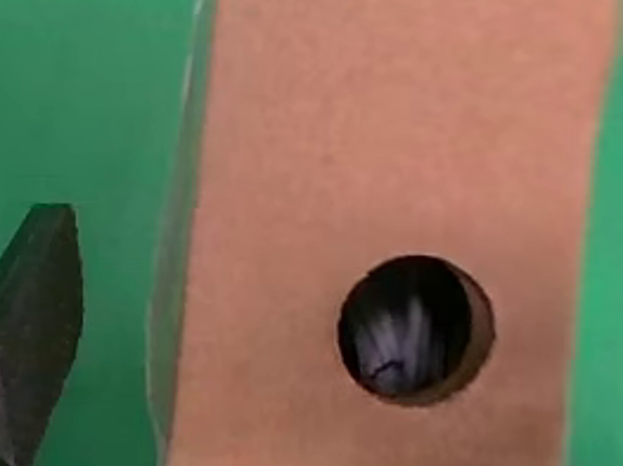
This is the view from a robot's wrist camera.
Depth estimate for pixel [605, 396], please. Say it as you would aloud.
thirty-six centimetres
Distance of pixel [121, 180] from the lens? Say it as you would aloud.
thirty-six centimetres
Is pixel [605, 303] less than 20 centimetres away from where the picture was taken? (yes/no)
no
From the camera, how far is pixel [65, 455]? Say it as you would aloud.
thirty-seven centimetres
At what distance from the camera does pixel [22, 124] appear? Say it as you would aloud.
thirty-six centimetres
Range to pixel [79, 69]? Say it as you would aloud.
thirty-six centimetres
